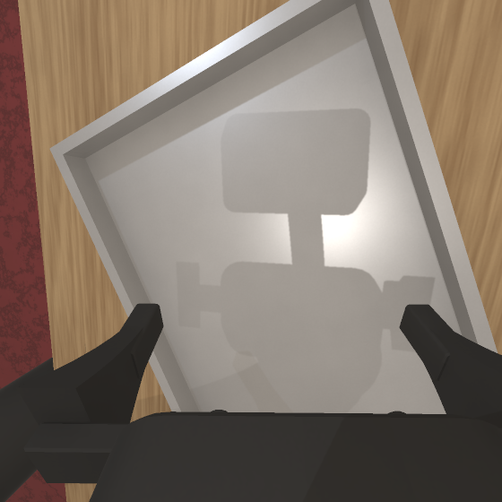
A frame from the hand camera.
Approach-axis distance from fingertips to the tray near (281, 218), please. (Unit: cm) 4.1cm
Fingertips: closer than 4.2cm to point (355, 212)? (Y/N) N
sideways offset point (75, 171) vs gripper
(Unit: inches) 4.0in left
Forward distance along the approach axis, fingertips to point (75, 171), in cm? 5.7cm
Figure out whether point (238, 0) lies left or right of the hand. Left
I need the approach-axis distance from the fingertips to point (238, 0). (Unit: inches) 2.9in
